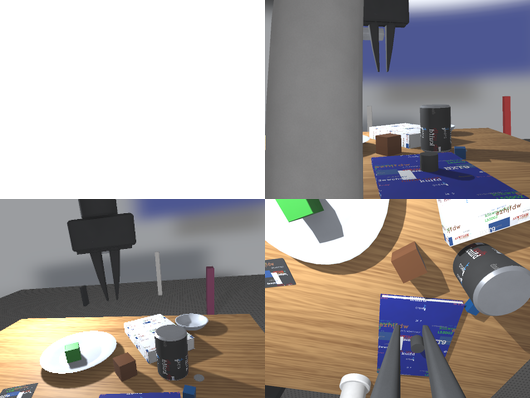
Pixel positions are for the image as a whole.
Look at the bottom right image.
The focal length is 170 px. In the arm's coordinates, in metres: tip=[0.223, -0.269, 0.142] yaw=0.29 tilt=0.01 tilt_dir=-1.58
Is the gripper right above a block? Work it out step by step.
Block: pixel (408, 262)
Where the gripper would land: (405, 260)
Offset right in the picture ≈ 0.005 m
Offset up in the picture ≈ -0.002 m
Picture right, in the arm's axes = (cos(yaw), sin(yaw)) = (cos(0.29), sin(0.29)) = (0.958, 0.286)
Picture up, in the arm's axes = (-sin(yaw), cos(yaw)) = (-0.286, 0.958)
Move = offset right × picture right + offset up × picture up = 0.005 × (0.958, 0.286) + (-0.002) × (-0.286, 0.958) = (0.005, 0.000) m
New position = tip + move = (0.223, -0.269) + (0.005, 0.000) = (0.228, -0.269) m
Length of the move = √(0.005² + 0.000²) = 0.005 m
Lined up (within 0.02 m)? 0.005 < 0.02, so yes
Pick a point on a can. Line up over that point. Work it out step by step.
Can: pixel (491, 279)
Where the gripper would land: (405, 260)
Offset right in the picture ≈ 0.100 m
Offset up in the picture ≈ 0.003 m
Picture right, in the arm's axes = (cos(yaw), sin(yaw)) = (cos(0.29), sin(0.29)) = (0.958, 0.286)
Picture up, in the arm's axes = (-sin(yaw), cos(yaw)) = (-0.286, 0.958)
Move = offset right × picture right + offset up × picture up = 0.100 × (0.958, 0.286) + 0.003 × (-0.286, 0.958) = (0.095, 0.031) m
New position = tip + move = (0.223, -0.269) + (0.095, 0.031) = (0.318, -0.238) m
Length of the move = √(0.095² + 0.031²) = 0.100 m
Already lined up (within 0.02 m)? 0.100 ≥ 0.02, so no
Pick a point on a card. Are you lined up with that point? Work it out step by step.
Card: pixel (277, 273)
Where the gripper would land: (405, 260)
Offset right in the picture ≈ -0.240 m
Offset up in the picture ≈ -0.042 m
Picture right, in the arm's axes = (cos(yaw), sin(yaw)) = (cos(0.29), sin(0.29)) = (0.958, 0.286)
Picture up, in the arm's axes = (-sin(yaw), cos(yaw)) = (-0.286, 0.958)
Move = offset right × picture right + offset up × picture up = -0.240 × (0.958, 0.286) + (-0.042) × (-0.286, 0.958) = (-0.218, -0.109) m
New position = tip + move = (0.223, -0.269) + (-0.218, -0.109) = (0.005, -0.378) m
Length of the move = √((-0.218)² + (-0.109)²) = 0.244 m
Lined up (within 0.02 m)? 0.244 ≥ 0.02, so no
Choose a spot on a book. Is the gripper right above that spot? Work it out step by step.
Book: pixel (411, 325)
Where the gripper would land: (405, 260)
Offset right in the picture ≈ 0.018 m
Offset up in the picture ≈ -0.159 m
Picture right, in the arm's axes = (cos(yaw), sin(yaw)) = (cos(0.29), sin(0.29)) = (0.958, 0.286)
Picture up, in the arm's axes = (-sin(yaw), cos(yaw)) = (-0.286, 0.958)
Move = offset right × picture right + offset up × picture up = 0.018 × (0.958, 0.286) + (-0.159) × (-0.286, 0.958) = (0.063, -0.147) m
New position = tip + move = (0.223, -0.269) + (0.063, -0.147) = (0.286, -0.416) m
Length of the move = √(0.063² + (-0.147)²) = 0.160 m
Lined up (within 0.02 m)? 0.160 ≥ 0.02, so no
